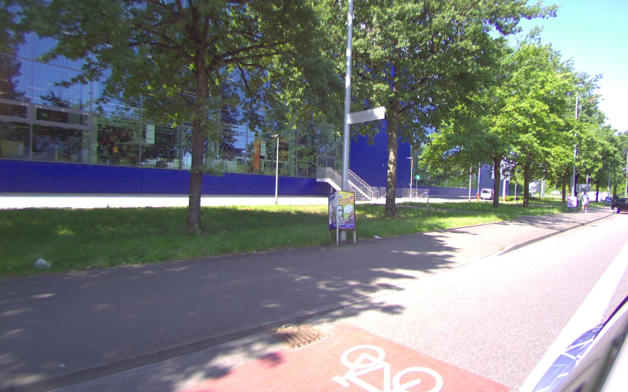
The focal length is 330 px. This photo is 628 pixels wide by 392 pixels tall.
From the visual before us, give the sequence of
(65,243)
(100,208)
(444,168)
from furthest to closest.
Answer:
(444,168) > (100,208) > (65,243)

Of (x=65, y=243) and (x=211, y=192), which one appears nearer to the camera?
(x=65, y=243)

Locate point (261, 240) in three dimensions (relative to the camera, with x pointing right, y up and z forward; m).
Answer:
(-1.14, -0.93, 7.03)

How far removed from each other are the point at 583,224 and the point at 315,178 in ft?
67.4

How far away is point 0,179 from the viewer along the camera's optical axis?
53.8ft

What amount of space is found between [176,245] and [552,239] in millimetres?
11315

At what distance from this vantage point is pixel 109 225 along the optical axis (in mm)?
9673

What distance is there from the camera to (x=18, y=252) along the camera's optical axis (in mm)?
5399

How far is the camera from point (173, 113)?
12.0 m

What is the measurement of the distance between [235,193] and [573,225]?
21.0 m

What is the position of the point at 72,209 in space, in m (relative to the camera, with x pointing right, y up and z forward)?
(-9.01, -0.48, 12.02)

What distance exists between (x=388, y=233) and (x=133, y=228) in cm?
721

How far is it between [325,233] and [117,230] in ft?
17.6

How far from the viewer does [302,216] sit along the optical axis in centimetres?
1506

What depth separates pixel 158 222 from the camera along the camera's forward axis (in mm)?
10244

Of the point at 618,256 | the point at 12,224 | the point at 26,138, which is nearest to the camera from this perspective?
the point at 618,256

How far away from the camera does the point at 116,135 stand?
2964 cm

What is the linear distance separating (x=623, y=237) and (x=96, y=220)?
17.8m

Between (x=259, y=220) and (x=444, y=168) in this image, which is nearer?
(x=259, y=220)

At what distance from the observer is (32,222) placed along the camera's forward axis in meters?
9.36

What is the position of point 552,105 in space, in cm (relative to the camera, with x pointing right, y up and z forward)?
(1818, 662, 2503)

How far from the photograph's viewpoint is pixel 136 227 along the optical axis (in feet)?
31.0

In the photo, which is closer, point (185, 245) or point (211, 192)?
point (185, 245)
